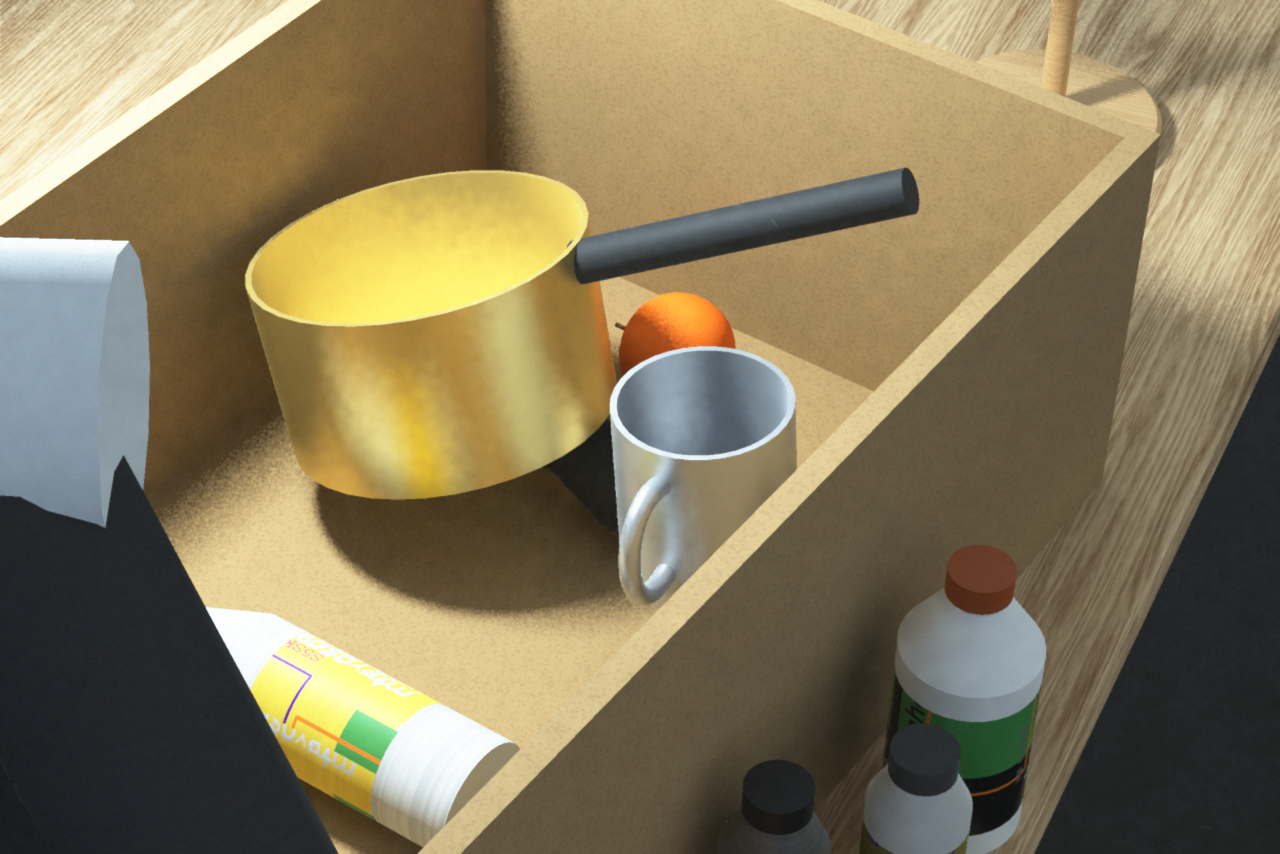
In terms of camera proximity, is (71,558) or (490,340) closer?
(71,558)

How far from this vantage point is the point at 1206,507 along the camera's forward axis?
8.367 feet

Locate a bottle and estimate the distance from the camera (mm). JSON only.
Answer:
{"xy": [918, 797], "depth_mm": 1299}

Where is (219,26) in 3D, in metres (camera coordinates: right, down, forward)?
(-0.258, -0.246, 1.884)

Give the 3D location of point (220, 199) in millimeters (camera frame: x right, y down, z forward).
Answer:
(-206, -112, 1509)

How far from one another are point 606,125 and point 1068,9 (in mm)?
300

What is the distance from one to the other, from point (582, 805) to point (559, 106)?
0.57 metres

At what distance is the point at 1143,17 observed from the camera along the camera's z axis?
6.294ft

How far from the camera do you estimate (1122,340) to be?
60.02 inches

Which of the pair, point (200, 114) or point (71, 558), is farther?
point (200, 114)

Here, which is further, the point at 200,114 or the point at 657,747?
the point at 200,114

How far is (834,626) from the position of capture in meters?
1.34

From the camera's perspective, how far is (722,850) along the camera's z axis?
1.28 meters

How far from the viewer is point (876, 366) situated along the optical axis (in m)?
1.62

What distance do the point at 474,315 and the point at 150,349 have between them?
18.6 centimetres

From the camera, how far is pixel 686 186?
163.3cm

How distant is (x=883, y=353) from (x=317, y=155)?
0.31m

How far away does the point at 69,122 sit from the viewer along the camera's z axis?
1.80 metres
